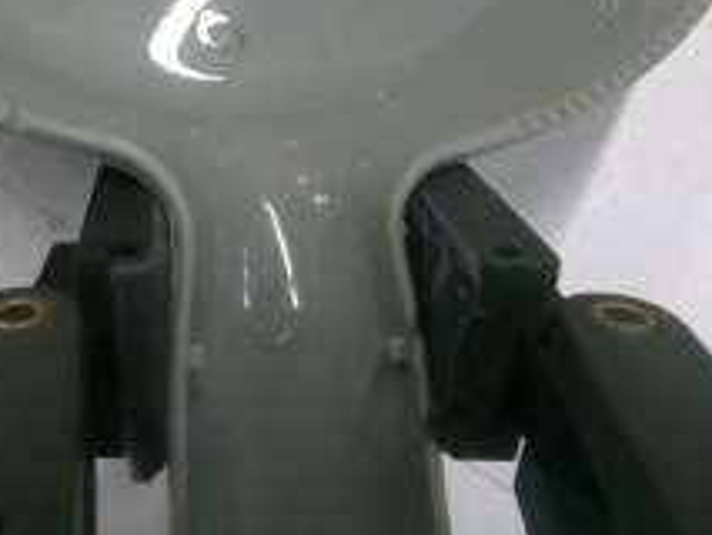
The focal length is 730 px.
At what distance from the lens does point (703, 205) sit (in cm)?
14.9

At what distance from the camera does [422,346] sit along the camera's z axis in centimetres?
9.2

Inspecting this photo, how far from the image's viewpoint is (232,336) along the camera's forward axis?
88 millimetres

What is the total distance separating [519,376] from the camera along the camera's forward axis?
0.284 feet

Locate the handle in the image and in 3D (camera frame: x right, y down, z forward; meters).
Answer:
[309, 439], at (-0.006, 0.020, 0.084)

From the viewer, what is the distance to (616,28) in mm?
112

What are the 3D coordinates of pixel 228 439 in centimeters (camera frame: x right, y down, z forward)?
(-1.5, 2.0, 8.4)

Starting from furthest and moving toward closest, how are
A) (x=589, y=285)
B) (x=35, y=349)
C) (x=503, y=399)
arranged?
(x=589, y=285) → (x=503, y=399) → (x=35, y=349)

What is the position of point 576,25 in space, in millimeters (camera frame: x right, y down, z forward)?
(32, -36, 116)

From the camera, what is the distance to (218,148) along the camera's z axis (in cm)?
10.0

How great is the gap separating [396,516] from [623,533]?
0.085 ft

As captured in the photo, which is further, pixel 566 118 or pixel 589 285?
pixel 589 285

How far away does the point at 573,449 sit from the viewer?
7.6cm

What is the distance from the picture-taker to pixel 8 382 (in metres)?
0.06

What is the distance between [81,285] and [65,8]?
52 millimetres

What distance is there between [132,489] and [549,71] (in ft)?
0.28

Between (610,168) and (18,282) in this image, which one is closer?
(18,282)

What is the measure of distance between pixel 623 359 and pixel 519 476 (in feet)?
0.07
